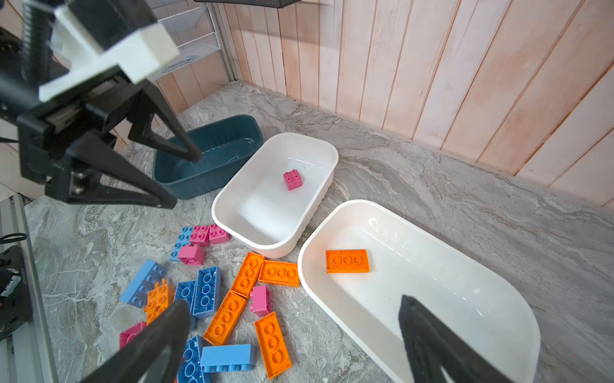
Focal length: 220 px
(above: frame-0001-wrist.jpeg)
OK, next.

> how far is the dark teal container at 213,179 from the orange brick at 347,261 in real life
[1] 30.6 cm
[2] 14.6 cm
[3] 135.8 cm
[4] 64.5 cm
[1] 30.6 cm
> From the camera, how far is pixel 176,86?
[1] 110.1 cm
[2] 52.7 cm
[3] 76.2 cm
[3] 76.2 cm
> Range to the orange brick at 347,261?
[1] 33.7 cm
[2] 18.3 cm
[1] 33.7 cm
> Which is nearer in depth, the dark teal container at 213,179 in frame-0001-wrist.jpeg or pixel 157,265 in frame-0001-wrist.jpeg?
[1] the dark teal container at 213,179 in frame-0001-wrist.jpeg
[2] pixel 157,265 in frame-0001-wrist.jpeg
[2] pixel 157,265 in frame-0001-wrist.jpeg
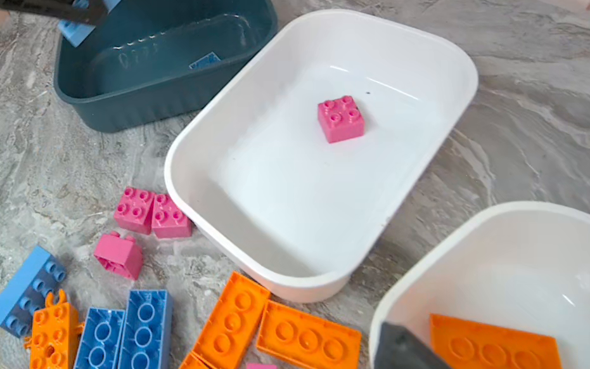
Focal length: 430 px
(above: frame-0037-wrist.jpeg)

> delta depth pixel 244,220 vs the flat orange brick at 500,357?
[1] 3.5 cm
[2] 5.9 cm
[2] 5.9 cm
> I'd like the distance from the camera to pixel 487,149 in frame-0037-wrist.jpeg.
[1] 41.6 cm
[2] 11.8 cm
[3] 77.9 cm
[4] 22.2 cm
[1] 41.6 cm
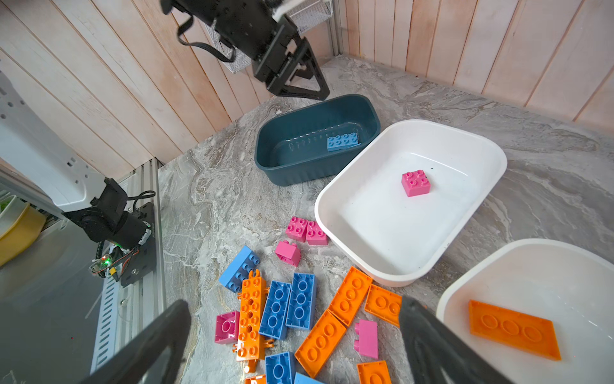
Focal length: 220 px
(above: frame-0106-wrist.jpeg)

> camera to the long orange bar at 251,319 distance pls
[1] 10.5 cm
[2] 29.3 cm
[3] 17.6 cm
[2] 29.3 cm
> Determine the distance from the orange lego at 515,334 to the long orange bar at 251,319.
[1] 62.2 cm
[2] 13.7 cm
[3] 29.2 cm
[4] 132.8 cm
[3] 29.2 cm
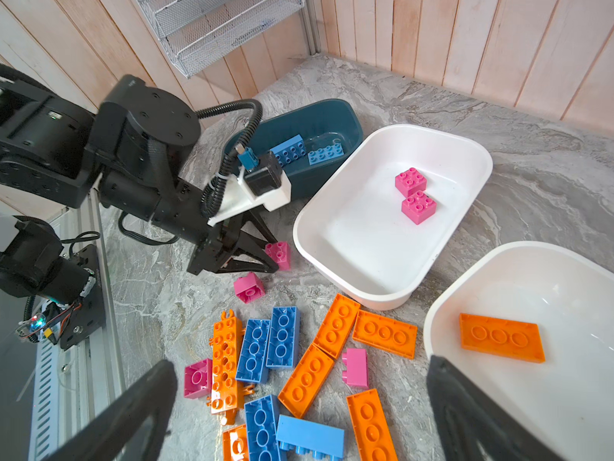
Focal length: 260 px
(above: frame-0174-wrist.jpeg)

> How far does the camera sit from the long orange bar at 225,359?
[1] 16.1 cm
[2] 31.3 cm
[2] 31.3 cm
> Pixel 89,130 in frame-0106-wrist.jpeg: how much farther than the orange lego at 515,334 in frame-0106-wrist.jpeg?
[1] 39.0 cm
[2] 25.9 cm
[1] 39.0 cm
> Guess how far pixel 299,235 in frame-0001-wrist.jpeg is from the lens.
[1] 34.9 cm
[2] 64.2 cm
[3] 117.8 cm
[1] 34.9 cm
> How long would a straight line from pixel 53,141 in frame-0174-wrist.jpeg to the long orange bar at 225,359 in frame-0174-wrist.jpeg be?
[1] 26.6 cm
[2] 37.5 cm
[1] 26.6 cm
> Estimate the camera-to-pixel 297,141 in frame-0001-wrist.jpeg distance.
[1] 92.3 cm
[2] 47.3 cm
[2] 47.3 cm
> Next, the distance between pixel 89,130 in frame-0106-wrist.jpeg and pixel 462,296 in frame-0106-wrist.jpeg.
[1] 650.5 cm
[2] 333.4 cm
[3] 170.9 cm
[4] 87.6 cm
[4] 87.6 cm
